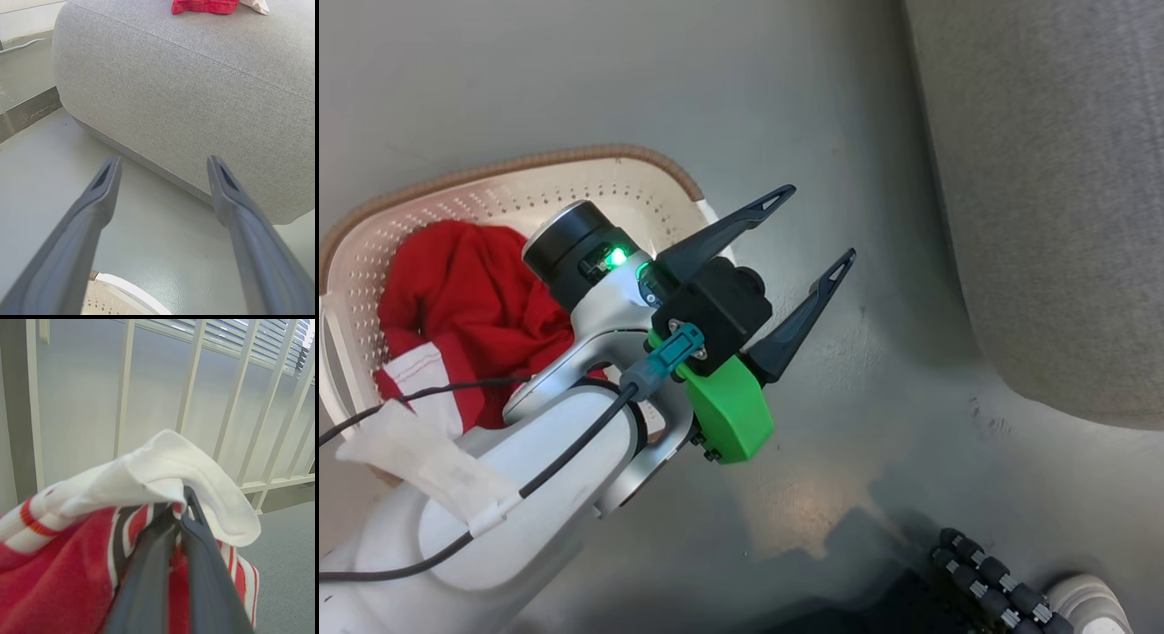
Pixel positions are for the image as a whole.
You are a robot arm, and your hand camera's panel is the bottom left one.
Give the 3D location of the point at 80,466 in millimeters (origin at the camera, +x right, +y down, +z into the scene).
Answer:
(-276, -37, 782)

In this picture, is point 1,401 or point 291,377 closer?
point 1,401

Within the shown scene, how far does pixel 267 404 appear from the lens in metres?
0.798

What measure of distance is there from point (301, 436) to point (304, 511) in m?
0.834

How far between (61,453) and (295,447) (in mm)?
1199

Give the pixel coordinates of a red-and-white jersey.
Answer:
(43, 582)

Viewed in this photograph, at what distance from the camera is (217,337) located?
0.649 m

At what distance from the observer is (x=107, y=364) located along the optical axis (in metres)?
0.668

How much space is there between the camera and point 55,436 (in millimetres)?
697

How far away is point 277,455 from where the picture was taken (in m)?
0.988

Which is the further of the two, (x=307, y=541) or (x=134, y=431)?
(x=134, y=431)

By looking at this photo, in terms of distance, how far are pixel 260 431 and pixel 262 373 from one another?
0.721 ft

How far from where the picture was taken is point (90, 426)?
74.9cm

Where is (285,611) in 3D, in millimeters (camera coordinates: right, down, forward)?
(164, 174, 259)

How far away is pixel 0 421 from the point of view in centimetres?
64.2

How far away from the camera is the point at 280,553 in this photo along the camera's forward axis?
0.357 metres

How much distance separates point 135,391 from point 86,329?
0.701ft

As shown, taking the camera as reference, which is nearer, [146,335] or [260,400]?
[146,335]
